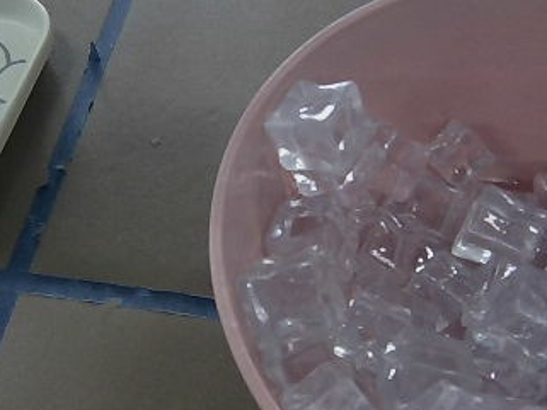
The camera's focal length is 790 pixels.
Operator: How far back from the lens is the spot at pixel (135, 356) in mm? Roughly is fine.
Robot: 299
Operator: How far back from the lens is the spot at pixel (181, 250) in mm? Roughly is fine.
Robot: 326
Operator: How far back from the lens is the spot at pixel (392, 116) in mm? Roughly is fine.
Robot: 283
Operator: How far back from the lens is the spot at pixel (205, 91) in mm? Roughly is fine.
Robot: 378
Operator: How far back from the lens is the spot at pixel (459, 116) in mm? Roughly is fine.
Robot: 294
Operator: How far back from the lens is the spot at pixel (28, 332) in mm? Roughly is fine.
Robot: 307
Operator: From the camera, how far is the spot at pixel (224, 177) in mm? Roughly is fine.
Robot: 223
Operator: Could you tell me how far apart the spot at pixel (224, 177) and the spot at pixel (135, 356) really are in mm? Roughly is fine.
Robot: 107
